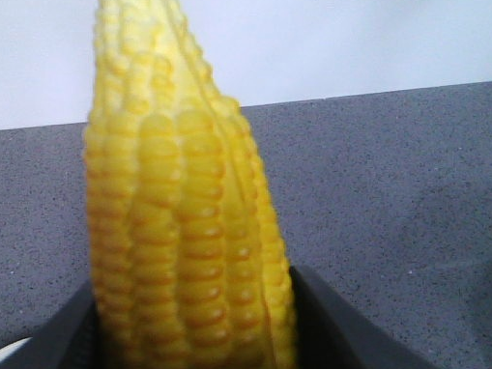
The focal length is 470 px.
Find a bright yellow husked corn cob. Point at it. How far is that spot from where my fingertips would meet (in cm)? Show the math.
Where the fingertips would meet: at (200, 301), depth ≈ 12.0 cm
Bright yellow husked corn cob: at (189, 264), depth ≈ 9.0 cm
Forward = object depth − fingertip depth = 9.0 − 12.0 = -3.0 cm
Right of the fingertips ≈ -0.2 cm
Down from the fingertips ≈ -1.5 cm
Total distance = √(forward² + right² + down²) = √((-3.0)² + (-0.2)² + (-1.5)²) = 3.4 cm
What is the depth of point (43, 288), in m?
0.475
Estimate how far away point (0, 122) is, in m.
0.599
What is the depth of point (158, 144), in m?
0.091
